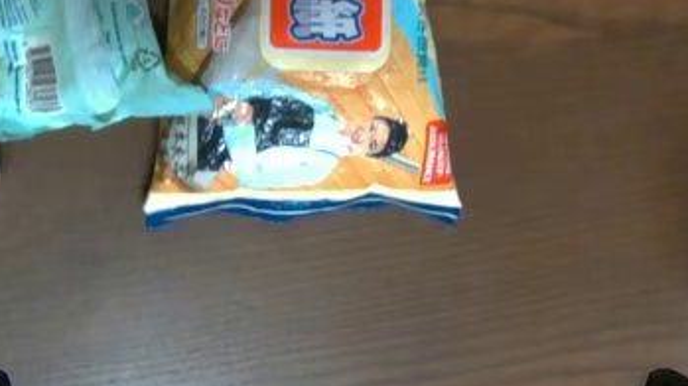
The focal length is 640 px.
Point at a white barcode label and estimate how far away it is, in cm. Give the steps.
Location: (42, 69)
Endpoints: (43, 46), (43, 111)
Size in pixels = 111 - 46 = 65 px
Physical size ≈ 2.3 cm
Distance from the camera = focal length * physical size / size in pixels = 640 * 2.3 / 65 = 22.6 cm
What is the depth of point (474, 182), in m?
0.31
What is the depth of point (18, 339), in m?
0.26
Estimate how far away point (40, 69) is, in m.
0.23
